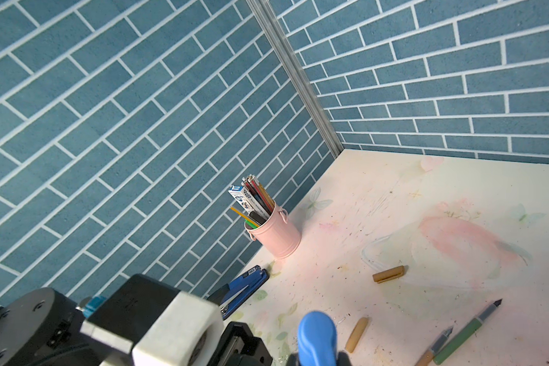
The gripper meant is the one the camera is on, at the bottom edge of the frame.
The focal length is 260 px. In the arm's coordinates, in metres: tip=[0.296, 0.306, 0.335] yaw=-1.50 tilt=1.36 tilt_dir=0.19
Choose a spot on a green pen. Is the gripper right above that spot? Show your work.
Green pen: at (466, 332)
Going straight down, the gripper lands: below the image
Gap right in the image ≈ 0.062 m
Gap up in the image ≈ 0.135 m
Image right, in the arm's axes = (cos(yaw), sin(yaw)) = (cos(-1.50), sin(-1.50)) = (0.071, -0.997)
Image up, in the arm's axes = (-sin(yaw), cos(yaw)) = (0.997, 0.071)
Move = gap right · image right + gap up · image up = 0.062 · (0.071, -0.997) + 0.135 · (0.997, 0.071) = (0.139, -0.052) m
Goal = tip + move = (0.296, 0.306) + (0.139, -0.052) = (0.435, 0.254) m
Distance to move = √(0.139² + (-0.052)²) = 0.148 m
Lined up (within 0.02 m)? 0.148 ≥ 0.02, so no
